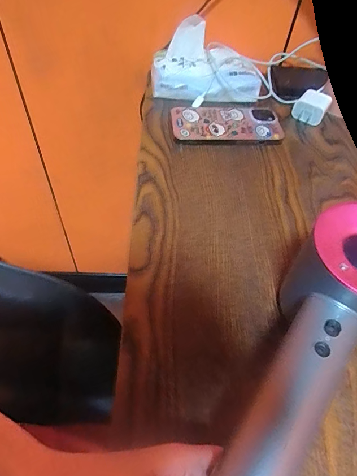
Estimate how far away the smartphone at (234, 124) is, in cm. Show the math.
Opposite edges: (171, 124), (280, 124)
Real size across the line of sight: about 14.5 cm
Size in pixels = 280 - 171 = 109 px
Focal length: about 330 px
Depth = focal length * real size / size in pixels = 330 * 14.5 / 109 = 43.9 cm
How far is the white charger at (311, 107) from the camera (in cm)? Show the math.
Opposite edges: (319, 91), (304, 123)
Real size across the line of sight: about 5.0 cm
Size in pixels = sqrt((319 - 304)^2 + (123 - 91)^2) = 35 px
Depth = focal length * real size / size in pixels = 330 * 5.0 / 35 = 47.1 cm
